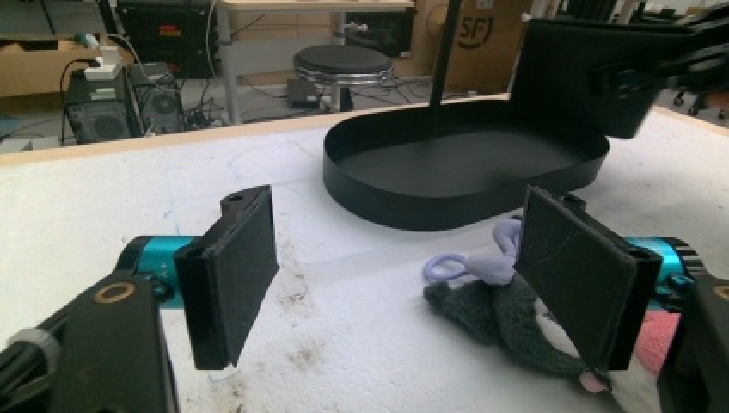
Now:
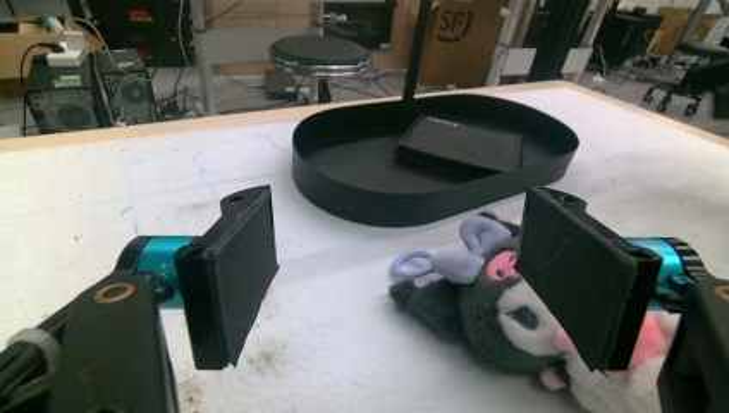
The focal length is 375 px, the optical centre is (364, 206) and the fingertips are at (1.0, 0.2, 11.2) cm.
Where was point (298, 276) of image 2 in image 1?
[332, 277]
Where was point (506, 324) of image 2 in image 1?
[544, 325]
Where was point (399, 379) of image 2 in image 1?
[436, 379]
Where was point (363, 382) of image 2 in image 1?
[401, 381]
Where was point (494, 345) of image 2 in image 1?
[531, 346]
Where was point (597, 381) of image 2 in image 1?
[640, 383]
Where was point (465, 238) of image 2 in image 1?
[498, 240]
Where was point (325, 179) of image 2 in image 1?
[356, 184]
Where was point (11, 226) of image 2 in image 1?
[64, 229]
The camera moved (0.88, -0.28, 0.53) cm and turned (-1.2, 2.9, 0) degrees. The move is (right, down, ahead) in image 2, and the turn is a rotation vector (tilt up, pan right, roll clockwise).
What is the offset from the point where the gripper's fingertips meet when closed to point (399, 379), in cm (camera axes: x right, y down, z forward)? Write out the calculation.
In image 1: (436, 379)
Lens distortion: small
Without the rotation = (436, 379) rotated by (1.2, -2.9, 0) degrees = (416, 368)
Parallax in x = 416 - 399 = 17 px
Pixels from centre = 416 - 364 = 52 px
Depth = (focal length * move right - pixels from centre * move ahead) / parallax = (375 * 0.88 - 52 * 0.53) / 17 = (330 - 27.56) / 17 = 302.44 / 17 = 17.8 cm
Right of the camera = (x - centre x) * depth / focal length = (399 - 364) * 17.8 / 375 = 1.7 cm
Down from the camera = (y - centre y) * depth / focal length = (379 - 206) * 17.8 / 375 = 8.2 cm
Offset = (right, down, depth) - fingertips = (1.7, 8.2, 17.8) - (1.0, 0.2, 11.2) = (0.7, 8.0, 6.6) cm
Between the fingers? no
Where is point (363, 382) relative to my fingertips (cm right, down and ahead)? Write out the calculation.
In image 1: (401, 381)
Lens distortion: small
Without the rotation = (401, 381) rotated by (1.2, -2.9, 0) degrees = (382, 371)
Parallax in x = 382 - 363 = 19 px
Pixels from centre = 382 - 364 = 18 px
Depth = (focal length * move right - pixels from centre * move ahead) / parallax = (375 * 0.88 - 18 * 0.53) / 19 = (330 - 9.54) / 19 = 320.46 / 19 = 16.9 cm
Right of the camera = (x - centre x) * depth / focal length = (363 - 364) * 16.9 / 375 = 0.0 cm
Down from the camera = (y - centre y) * depth / focal length = (382 - 206) * 16.9 / 375 = 7.9 cm
Offset = (right, down, depth) - fingertips = (0.0, 7.9, 16.9) - (1.0, 0.2, 11.2) = (-1.0, 7.7, 5.7) cm
Between the fingers? no
